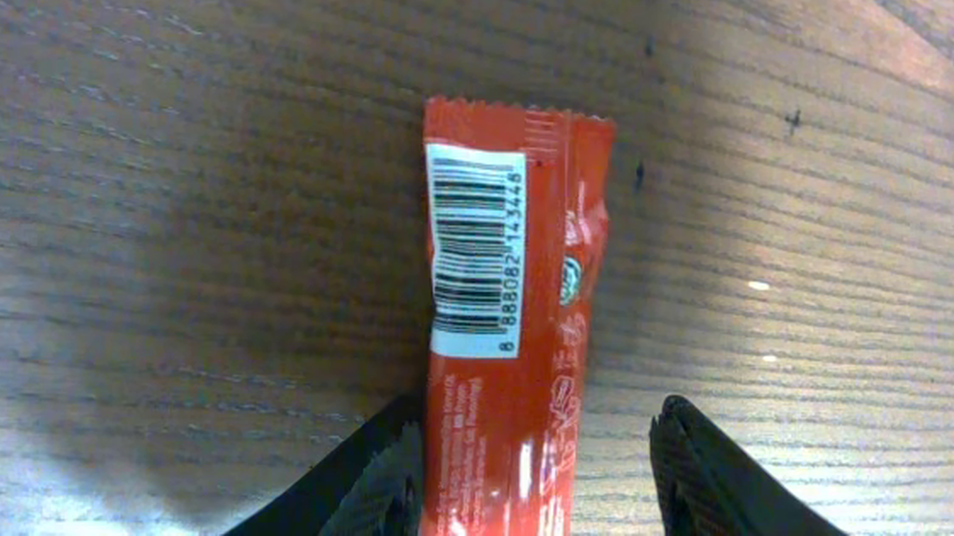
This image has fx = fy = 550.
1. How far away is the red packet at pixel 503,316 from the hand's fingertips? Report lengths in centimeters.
That's about 2.3 centimeters.
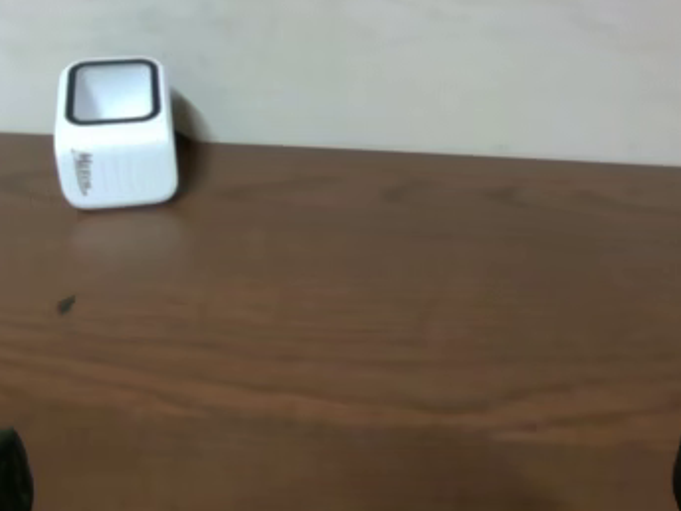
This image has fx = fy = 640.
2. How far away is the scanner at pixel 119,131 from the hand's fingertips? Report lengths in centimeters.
That's about 42.1 centimeters.
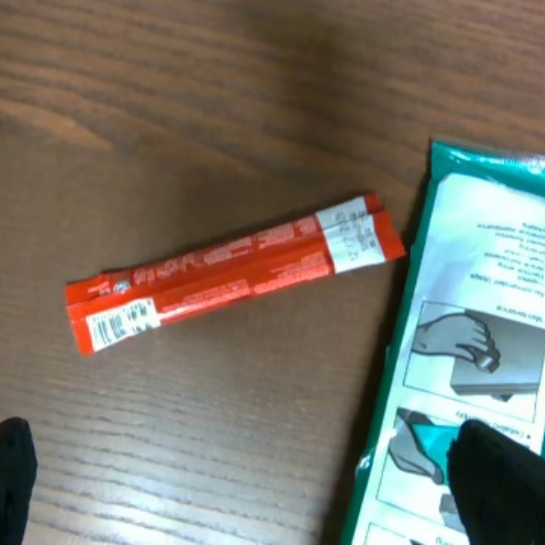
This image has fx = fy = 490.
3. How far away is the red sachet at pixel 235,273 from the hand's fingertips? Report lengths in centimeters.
That's about 13.8 centimeters.
